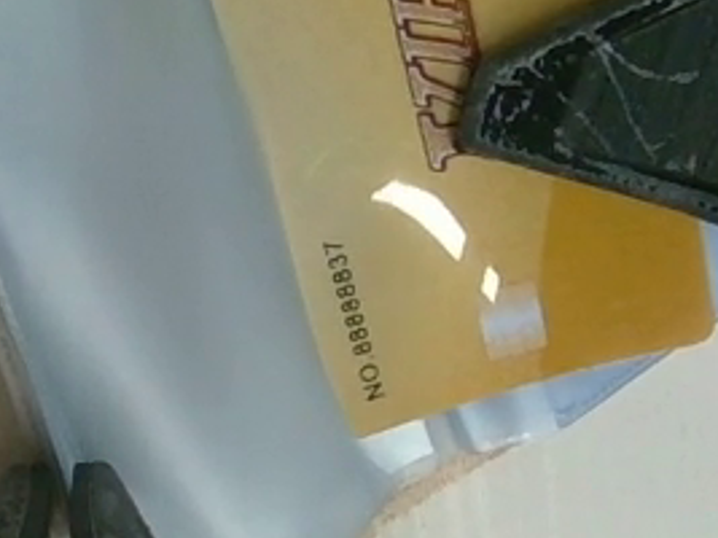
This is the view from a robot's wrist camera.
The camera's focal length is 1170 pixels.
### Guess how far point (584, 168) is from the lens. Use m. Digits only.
0.155

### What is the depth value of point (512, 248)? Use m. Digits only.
0.162

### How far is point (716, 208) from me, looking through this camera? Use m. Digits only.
0.154

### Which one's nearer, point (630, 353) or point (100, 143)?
point (100, 143)

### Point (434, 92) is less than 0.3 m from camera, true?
Yes

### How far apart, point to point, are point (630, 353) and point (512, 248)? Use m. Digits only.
0.023

